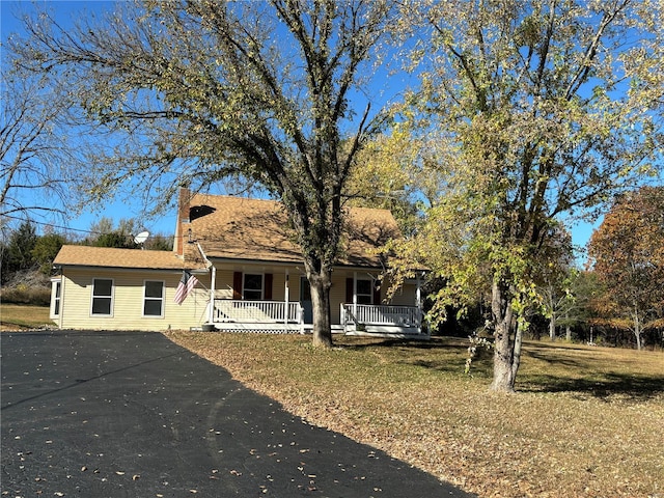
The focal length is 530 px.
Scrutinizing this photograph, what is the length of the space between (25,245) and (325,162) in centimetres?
3711

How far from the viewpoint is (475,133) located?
985cm

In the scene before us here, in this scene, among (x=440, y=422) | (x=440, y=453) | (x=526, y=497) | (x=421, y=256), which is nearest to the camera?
(x=526, y=497)

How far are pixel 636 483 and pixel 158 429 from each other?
5.73m

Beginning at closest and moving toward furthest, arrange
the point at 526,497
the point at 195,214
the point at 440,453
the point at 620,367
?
the point at 526,497 → the point at 440,453 → the point at 620,367 → the point at 195,214

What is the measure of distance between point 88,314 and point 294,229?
1027 centimetres

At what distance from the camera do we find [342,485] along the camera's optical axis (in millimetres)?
5324

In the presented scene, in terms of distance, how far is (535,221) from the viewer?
10.4 m

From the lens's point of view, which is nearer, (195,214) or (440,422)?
(440,422)

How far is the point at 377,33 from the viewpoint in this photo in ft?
51.5

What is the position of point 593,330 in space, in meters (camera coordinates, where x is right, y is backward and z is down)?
(21.04, -42.78, 6.54)

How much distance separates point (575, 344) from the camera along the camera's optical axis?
101ft

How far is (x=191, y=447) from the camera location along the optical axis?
20.7ft

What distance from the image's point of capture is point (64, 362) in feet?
41.3

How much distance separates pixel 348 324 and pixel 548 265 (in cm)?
1372

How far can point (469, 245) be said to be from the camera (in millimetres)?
10055

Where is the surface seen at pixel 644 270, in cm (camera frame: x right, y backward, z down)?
(2002, -3409, 136)

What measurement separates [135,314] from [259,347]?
28.9ft

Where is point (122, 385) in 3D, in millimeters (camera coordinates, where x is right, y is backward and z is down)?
(-3977, -10133, 2595)

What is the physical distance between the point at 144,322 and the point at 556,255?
59.2ft

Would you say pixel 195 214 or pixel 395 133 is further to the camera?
pixel 195 214

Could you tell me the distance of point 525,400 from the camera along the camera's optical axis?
1069cm

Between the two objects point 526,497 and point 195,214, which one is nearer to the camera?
point 526,497
